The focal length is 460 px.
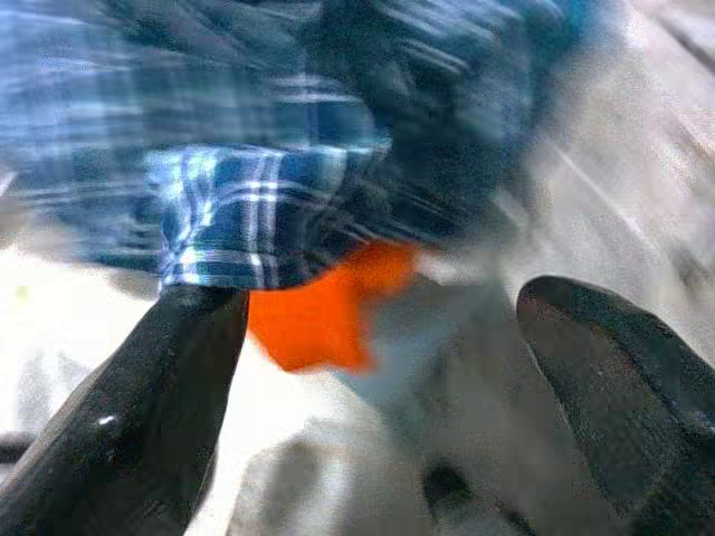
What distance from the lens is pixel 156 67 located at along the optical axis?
0.414 ft

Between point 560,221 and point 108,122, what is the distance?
2.767 feet

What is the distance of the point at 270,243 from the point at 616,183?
934 millimetres

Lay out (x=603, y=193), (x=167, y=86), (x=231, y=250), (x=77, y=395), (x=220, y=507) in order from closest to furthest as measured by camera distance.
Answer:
(x=77, y=395) → (x=231, y=250) → (x=167, y=86) → (x=220, y=507) → (x=603, y=193)

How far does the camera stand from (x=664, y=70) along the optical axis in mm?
929

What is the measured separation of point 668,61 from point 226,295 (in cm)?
116.5

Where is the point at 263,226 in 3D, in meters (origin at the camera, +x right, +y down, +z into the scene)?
(-0.019, -0.008, 0.087)

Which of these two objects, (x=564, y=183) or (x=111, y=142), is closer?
(x=111, y=142)

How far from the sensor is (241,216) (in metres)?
0.086

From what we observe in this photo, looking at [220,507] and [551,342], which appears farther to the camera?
[220,507]

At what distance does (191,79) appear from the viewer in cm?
12.9

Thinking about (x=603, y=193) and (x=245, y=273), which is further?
(x=603, y=193)

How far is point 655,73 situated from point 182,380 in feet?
3.773

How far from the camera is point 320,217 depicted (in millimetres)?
98

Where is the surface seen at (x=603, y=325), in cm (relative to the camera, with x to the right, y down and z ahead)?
(3.9, 1.0, 7.3)

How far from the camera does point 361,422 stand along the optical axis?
72.7cm

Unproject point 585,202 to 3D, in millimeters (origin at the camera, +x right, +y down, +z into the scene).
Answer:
(424, -120, 852)

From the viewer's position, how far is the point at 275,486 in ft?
2.304

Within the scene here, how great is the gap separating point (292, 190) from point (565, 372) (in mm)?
64

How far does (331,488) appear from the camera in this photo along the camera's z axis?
0.692m

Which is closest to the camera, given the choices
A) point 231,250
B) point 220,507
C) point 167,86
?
point 231,250

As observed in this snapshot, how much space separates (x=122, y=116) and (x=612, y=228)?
88.2 cm

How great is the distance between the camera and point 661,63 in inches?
36.84
